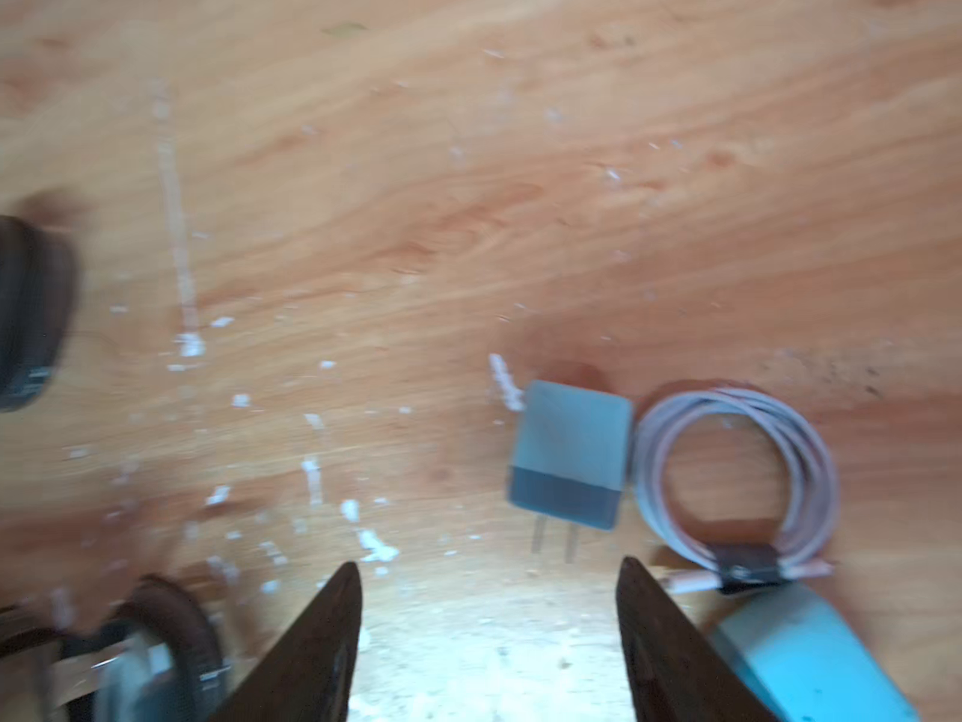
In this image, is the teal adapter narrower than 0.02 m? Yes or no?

No.

